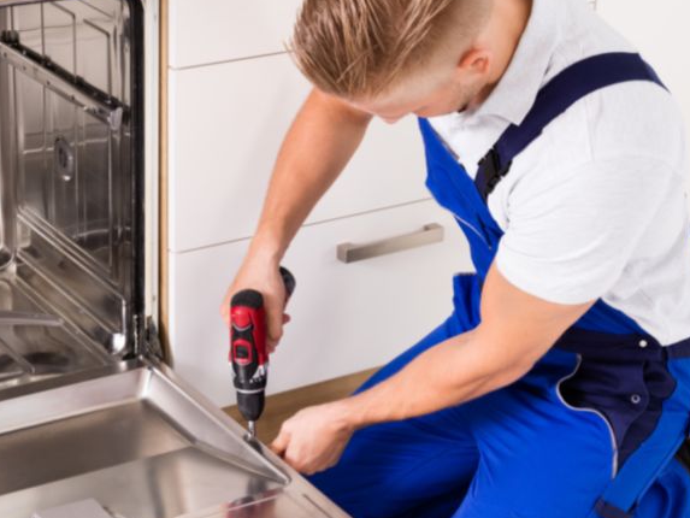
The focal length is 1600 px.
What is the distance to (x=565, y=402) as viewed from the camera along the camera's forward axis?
1991 millimetres

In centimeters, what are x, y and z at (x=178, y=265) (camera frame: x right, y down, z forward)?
(-23, 1, 222)

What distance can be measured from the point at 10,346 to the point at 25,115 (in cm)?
38

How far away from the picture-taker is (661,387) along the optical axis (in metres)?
2.00

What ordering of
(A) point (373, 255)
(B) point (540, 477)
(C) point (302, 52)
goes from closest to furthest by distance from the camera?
(C) point (302, 52) < (B) point (540, 477) < (A) point (373, 255)

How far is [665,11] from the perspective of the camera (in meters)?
2.60

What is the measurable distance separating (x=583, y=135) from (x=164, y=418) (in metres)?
0.74

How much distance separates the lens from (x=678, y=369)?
2.04 meters

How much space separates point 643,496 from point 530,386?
0.73 feet

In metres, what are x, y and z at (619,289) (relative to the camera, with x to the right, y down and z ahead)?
(0.32, 0.04, 1.91)

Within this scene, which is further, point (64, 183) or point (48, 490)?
point (64, 183)

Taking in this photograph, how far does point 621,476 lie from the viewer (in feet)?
6.58

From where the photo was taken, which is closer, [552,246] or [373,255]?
[552,246]

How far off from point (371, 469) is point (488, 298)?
535 millimetres

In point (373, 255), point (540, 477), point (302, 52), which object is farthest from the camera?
point (373, 255)

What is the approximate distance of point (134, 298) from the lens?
7.45ft

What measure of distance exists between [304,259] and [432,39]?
766mm

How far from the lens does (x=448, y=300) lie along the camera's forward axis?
2.54m

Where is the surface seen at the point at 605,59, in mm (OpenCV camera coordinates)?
(283, -218, 1788)

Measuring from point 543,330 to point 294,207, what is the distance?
47 centimetres

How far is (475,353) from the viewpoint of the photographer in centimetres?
181

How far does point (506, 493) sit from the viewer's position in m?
2.02
